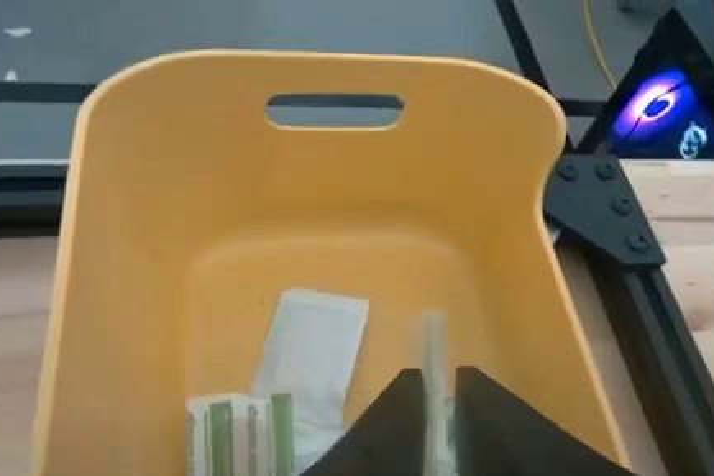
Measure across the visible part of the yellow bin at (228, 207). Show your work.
Actual size ≈ 14.5 cm
Opposite edges: (55, 285), (546, 245)
Size in pixels = √((546 - 55)² + (285 - 245)²) = 493 px
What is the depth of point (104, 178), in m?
0.142
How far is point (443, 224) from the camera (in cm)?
21.5
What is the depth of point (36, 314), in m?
0.189
